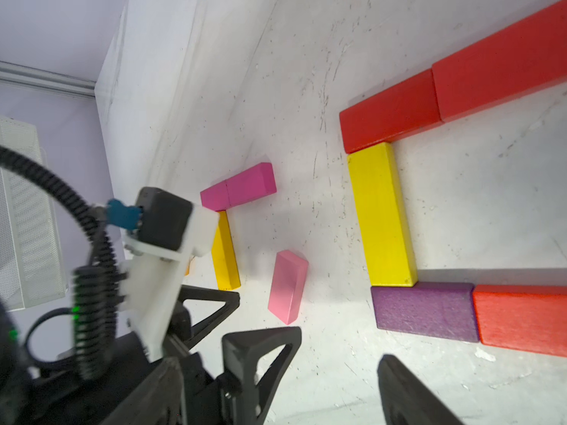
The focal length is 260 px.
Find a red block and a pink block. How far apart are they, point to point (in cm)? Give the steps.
Red block: pixel (553, 47), depth: about 11.5 cm
Pink block: pixel (290, 269), depth: about 24.9 cm
Offset across the image: about 16.0 cm
Depth offset = 24.9 - 11.5 = 13.4 cm
Total distance = sqrt(offset across the image^2 + depth offset^2) = sqrt(16.0^2 + 13.4^2) = 20.9 cm
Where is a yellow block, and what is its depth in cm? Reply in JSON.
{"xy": [372, 164], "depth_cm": 17.8}
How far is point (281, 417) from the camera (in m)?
0.299
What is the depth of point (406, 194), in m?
0.177
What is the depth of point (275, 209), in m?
0.267
